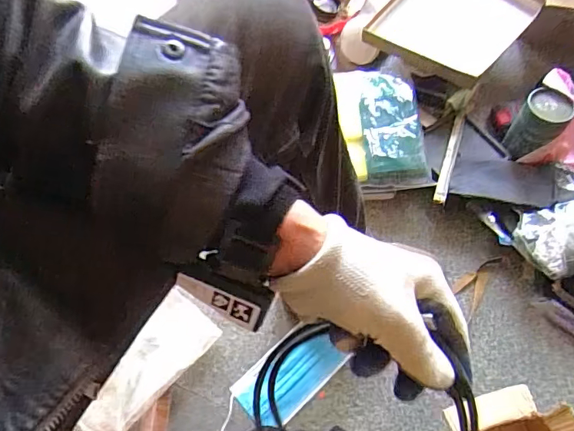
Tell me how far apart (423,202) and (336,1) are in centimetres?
47.5

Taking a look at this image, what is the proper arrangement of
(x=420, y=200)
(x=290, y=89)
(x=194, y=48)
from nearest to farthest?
(x=194, y=48) → (x=290, y=89) → (x=420, y=200)

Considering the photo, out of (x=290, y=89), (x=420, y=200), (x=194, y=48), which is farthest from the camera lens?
(x=420, y=200)

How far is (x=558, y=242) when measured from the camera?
2.238 feet

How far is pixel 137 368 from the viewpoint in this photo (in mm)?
675

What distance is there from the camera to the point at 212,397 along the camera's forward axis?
2.228 feet

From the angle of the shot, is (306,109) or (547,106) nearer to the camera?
(306,109)

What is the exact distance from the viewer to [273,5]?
338 mm

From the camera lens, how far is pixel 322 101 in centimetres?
37.9

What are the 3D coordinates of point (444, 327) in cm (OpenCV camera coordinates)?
(10.2, 7.3, 30.2)

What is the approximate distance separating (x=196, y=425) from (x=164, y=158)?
1.727ft

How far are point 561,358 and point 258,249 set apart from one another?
1.983 ft

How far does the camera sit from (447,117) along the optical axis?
0.791 meters

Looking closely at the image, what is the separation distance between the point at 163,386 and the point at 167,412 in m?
0.035

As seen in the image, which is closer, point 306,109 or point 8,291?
point 8,291

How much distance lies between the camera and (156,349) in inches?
27.31

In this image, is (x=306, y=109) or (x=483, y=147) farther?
(x=483, y=147)

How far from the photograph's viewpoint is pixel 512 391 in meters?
0.595

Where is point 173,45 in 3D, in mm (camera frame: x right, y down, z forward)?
(-65, -98, 269)

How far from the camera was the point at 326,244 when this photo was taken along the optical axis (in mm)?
278

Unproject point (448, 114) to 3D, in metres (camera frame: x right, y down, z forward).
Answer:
(0.274, -0.172, 0.790)

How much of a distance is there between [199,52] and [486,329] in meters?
0.616

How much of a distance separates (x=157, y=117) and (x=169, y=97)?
0.013 m
